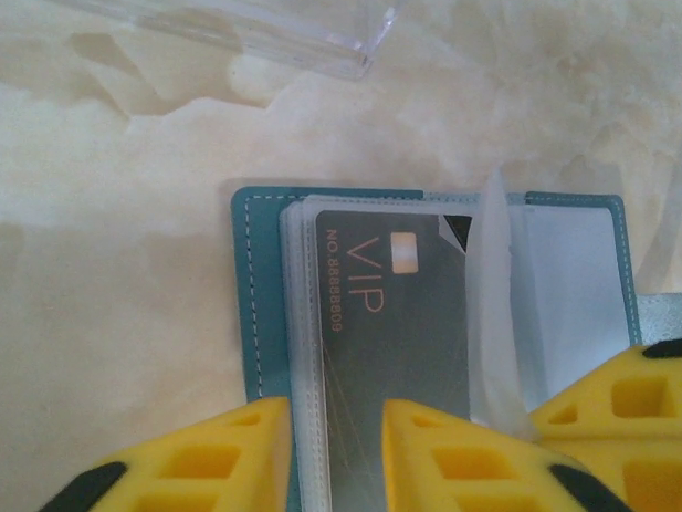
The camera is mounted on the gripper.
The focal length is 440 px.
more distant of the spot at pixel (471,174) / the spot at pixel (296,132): spot at pixel (471,174)
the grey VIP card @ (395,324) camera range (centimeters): 11.5
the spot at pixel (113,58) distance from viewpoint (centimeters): 10.0
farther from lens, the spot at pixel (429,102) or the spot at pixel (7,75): spot at pixel (429,102)
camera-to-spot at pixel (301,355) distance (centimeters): 10.5
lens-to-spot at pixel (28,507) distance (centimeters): 8.4
